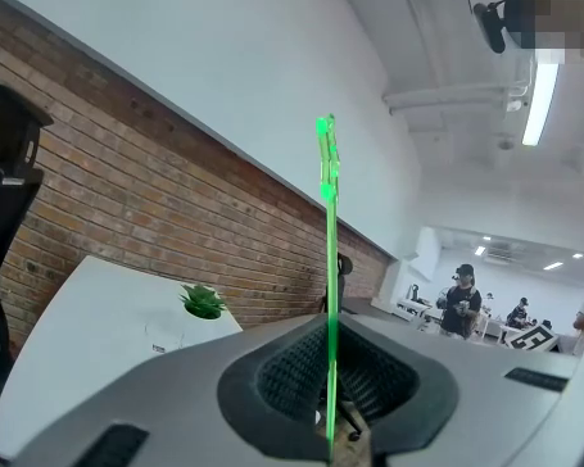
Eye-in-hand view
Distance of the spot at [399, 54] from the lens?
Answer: 126 centimeters
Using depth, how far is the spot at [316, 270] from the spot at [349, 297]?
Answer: 79 centimeters
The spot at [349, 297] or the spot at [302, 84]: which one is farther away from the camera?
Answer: the spot at [349, 297]
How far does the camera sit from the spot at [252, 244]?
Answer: 118 centimeters
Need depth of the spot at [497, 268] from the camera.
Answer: 391 centimeters
